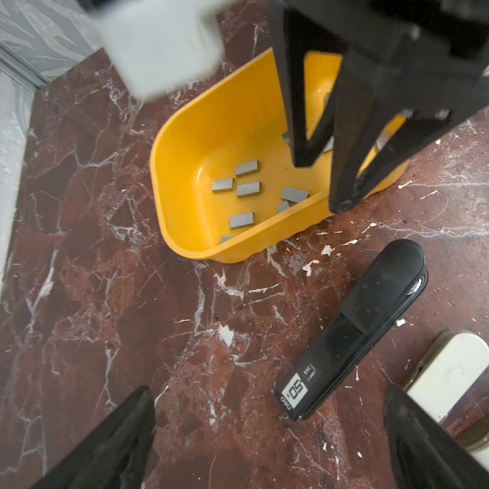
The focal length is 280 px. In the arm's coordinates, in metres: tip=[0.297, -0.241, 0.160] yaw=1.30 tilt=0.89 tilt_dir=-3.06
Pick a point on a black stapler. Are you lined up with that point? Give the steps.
Black stapler: at (356, 326)
Spot straight below the gripper: (329, 376)
Offset right in the picture ≈ 0.022 m
Offset up in the picture ≈ 0.029 m
Picture right, in the arm's axes = (cos(yaw), sin(yaw)) = (cos(1.30), sin(1.30)) = (0.267, 0.964)
Picture up, in the arm's axes = (-sin(yaw), cos(yaw)) = (-0.964, 0.267)
Move = offset right · picture right + offset up · picture up = 0.022 · (0.267, 0.964) + 0.029 · (-0.964, 0.267) = (-0.022, 0.029) m
Goal = tip + move = (0.297, -0.241) + (-0.022, 0.029) = (0.275, -0.212) m
Length of the move = √((-0.022)² + 0.029²) = 0.036 m
Lined up (within 0.02 m)? 0.036 ≥ 0.02, so no
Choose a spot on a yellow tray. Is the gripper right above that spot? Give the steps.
Yellow tray: at (183, 169)
Spot straight below the gripper: (329, 376)
Offset right in the picture ≈ -0.151 m
Offset up in the picture ≈ 0.201 m
Picture right, in the arm's axes = (cos(yaw), sin(yaw)) = (cos(1.30), sin(1.30)) = (0.267, 0.964)
Picture up, in the arm's axes = (-sin(yaw), cos(yaw)) = (-0.964, 0.267)
Move = offset right · picture right + offset up · picture up = -0.151 · (0.267, 0.964) + 0.201 · (-0.964, 0.267) = (-0.234, -0.092) m
Goal = tip + move = (0.297, -0.241) + (-0.234, -0.092) = (0.063, -0.333) m
Length of the move = √((-0.234)² + (-0.092)²) = 0.251 m
Lined up (within 0.02 m)? 0.251 ≥ 0.02, so no
